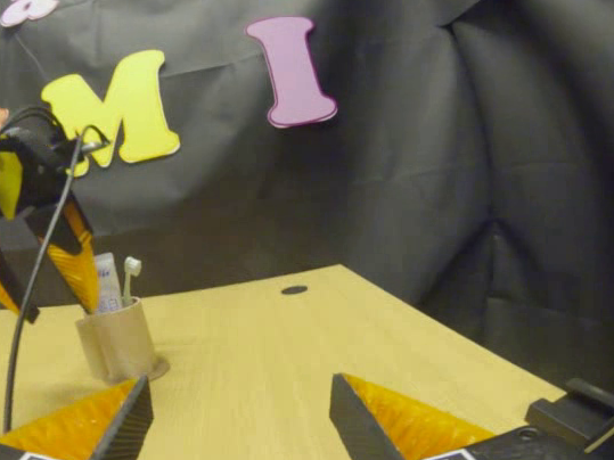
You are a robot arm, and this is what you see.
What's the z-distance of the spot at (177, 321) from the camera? 569 mm.
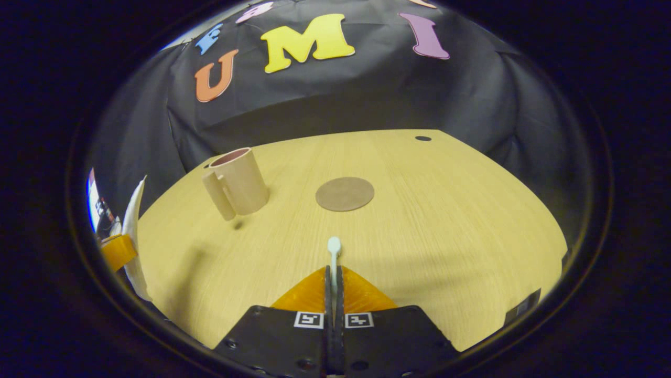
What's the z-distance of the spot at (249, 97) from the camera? 522 mm.
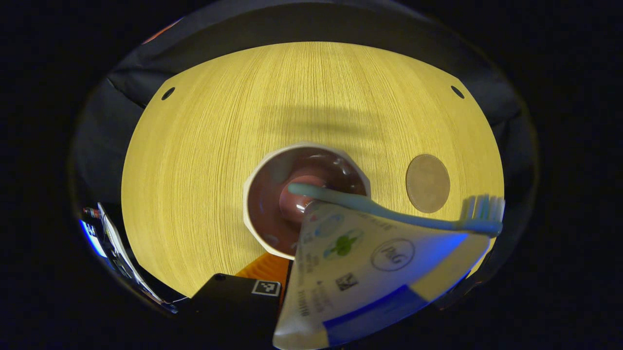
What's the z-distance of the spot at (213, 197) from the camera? 244 mm.
